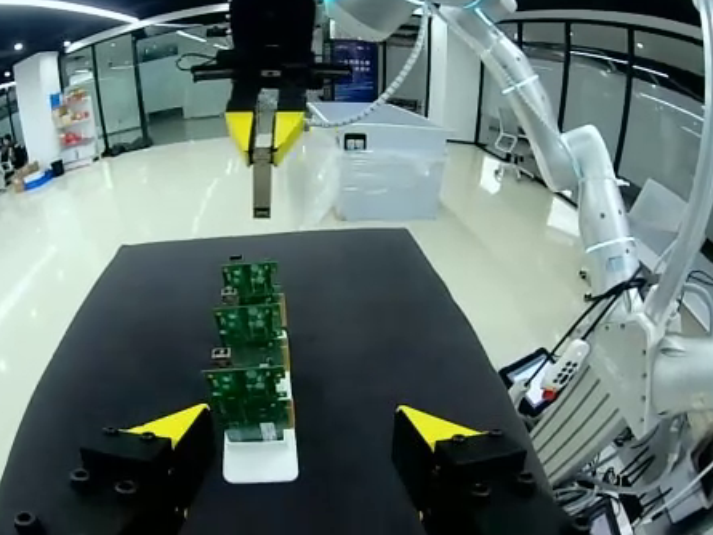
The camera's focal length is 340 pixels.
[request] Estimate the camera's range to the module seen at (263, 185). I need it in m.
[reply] 0.230
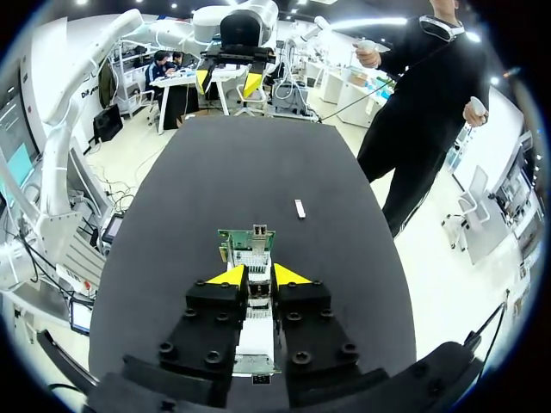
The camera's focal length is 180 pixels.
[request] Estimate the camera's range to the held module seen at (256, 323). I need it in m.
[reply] 0.248
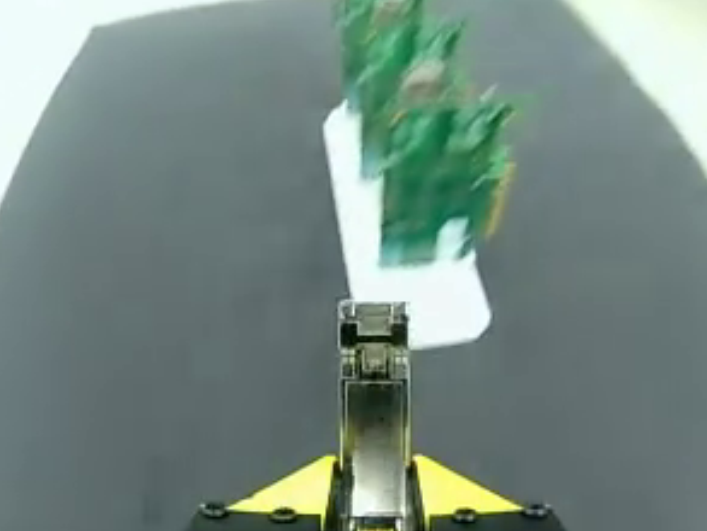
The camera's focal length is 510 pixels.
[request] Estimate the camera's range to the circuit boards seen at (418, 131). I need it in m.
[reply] 0.221
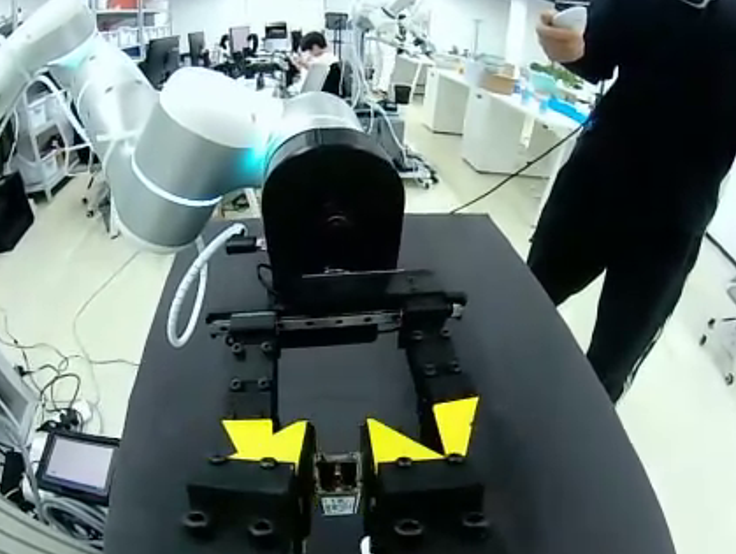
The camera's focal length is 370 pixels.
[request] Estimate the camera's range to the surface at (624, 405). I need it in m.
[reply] 1.307
